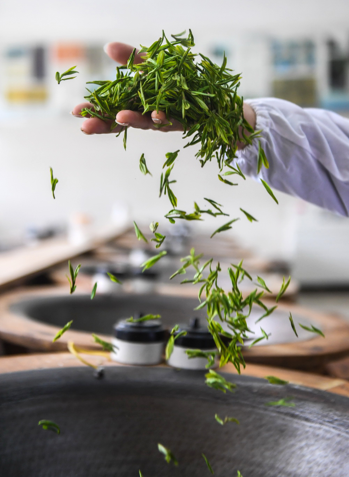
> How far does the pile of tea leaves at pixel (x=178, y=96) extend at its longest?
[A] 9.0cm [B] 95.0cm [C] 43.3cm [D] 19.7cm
[D] 19.7cm
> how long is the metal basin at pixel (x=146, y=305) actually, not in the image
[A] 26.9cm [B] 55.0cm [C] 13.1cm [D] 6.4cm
[B] 55.0cm
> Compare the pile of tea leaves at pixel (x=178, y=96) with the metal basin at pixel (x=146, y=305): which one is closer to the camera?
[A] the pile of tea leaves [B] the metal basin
[A] the pile of tea leaves
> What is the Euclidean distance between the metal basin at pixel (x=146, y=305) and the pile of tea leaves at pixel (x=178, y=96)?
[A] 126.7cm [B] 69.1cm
[B] 69.1cm
